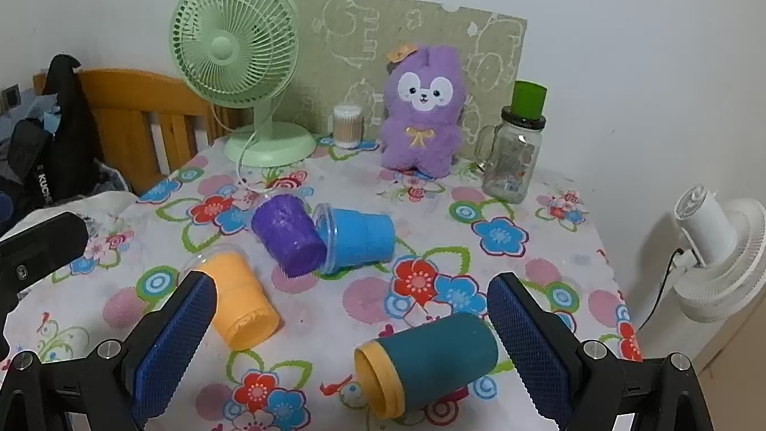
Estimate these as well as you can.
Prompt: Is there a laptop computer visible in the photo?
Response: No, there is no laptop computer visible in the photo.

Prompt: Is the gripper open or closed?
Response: The gripper is open.

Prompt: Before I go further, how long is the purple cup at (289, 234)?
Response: Around 3.6 inches long.

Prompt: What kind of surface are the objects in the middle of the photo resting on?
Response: They are resting on a table covered with a white cloth patterned with colorful flowers.

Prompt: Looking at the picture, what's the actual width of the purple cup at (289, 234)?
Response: roughly 2.3 inches

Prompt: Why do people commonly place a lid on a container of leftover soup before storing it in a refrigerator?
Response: A lid helps to prevent spills and keeps the soup fresh for longer.

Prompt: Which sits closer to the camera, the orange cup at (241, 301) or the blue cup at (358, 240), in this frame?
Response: It looks like the orange cup is nearer.

